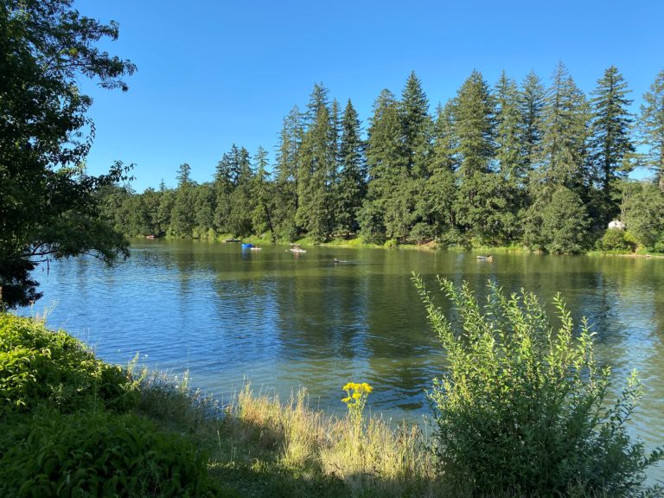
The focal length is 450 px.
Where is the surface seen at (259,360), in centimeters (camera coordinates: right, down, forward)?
(-241, 374, 1502)

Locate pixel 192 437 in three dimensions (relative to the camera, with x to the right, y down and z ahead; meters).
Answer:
(-1.92, 2.60, 6.20)

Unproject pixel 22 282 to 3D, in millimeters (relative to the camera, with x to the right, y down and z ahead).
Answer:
(-11234, 1206, 16312)

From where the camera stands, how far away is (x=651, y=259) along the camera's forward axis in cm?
4925

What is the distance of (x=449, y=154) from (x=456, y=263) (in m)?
31.3

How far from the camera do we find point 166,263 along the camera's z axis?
4931 cm

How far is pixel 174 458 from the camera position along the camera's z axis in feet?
9.52

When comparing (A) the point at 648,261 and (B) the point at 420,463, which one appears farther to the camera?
(A) the point at 648,261

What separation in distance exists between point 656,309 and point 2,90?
2798 centimetres

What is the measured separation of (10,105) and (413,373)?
39.1 ft

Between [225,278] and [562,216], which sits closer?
[225,278]

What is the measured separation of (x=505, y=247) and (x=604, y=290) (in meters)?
35.8

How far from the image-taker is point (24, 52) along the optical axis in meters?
8.17

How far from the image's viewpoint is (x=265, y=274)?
127 ft

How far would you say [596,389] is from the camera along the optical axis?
5586 millimetres

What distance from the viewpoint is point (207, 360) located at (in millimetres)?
15055

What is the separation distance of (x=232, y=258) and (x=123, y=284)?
22289 millimetres

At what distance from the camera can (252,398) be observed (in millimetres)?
9516

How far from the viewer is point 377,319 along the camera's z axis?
21.2m

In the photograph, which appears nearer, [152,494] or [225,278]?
[152,494]

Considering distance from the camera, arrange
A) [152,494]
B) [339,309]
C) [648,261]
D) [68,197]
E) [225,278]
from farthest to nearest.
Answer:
[648,261], [225,278], [339,309], [68,197], [152,494]

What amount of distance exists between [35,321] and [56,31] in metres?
6.86

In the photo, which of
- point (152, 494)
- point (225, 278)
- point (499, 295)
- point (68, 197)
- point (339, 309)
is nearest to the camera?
point (152, 494)
